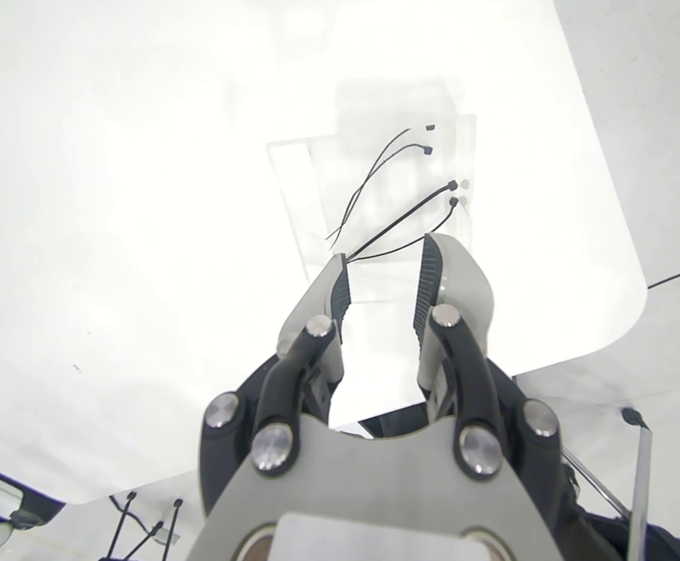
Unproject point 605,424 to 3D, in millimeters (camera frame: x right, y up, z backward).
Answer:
(1189, -641, -1120)

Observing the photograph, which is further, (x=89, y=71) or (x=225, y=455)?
(x=89, y=71)

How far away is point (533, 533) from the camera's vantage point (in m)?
0.048

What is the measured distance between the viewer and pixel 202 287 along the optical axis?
9.86 inches

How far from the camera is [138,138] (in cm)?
18.9

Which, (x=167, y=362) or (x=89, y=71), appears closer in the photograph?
(x=89, y=71)

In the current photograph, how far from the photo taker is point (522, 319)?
0.191 m

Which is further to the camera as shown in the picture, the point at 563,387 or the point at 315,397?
the point at 563,387

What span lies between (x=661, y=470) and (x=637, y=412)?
488 mm

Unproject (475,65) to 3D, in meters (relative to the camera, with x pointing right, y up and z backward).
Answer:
(0.068, 0.109, -0.119)

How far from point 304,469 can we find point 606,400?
1.570m

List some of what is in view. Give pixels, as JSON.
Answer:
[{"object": "zip ties", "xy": [451, 185]}, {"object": "clear sheet", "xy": [296, 196]}]

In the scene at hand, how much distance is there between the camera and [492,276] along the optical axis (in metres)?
0.178

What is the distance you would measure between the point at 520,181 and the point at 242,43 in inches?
6.80

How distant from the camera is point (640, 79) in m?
0.523

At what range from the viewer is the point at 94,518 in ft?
9.578

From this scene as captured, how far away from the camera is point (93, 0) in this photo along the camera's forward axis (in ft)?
0.497

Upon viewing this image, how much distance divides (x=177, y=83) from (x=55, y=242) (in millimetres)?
186
